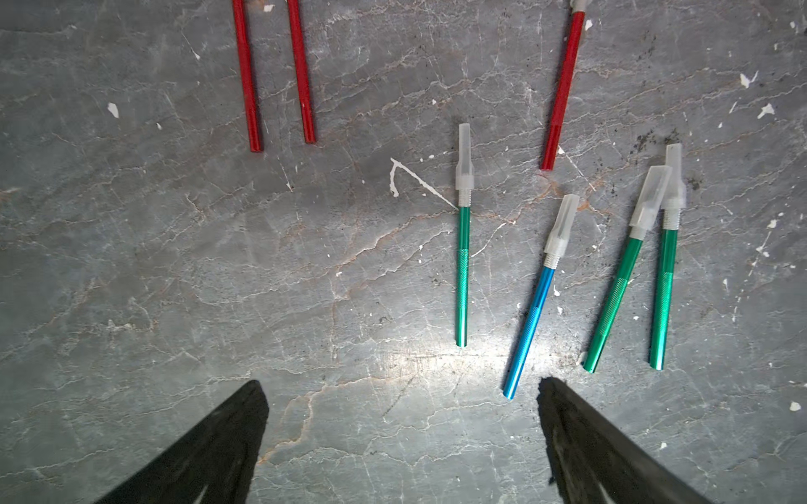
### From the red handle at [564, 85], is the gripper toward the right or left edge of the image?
left

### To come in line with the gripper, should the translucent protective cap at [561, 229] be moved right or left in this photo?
left

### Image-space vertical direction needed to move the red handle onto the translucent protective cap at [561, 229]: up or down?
down

